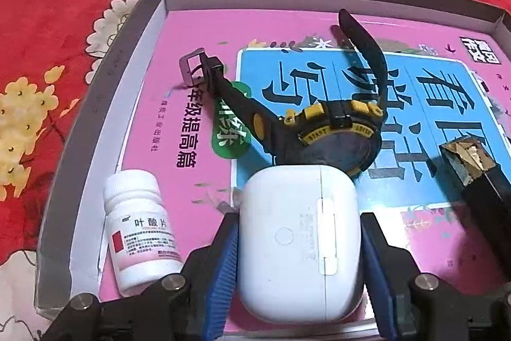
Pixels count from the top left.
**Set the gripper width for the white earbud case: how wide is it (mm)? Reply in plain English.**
The white earbud case: about 41mm.

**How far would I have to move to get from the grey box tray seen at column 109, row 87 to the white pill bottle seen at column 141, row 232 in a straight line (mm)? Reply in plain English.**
Roughly 90mm.

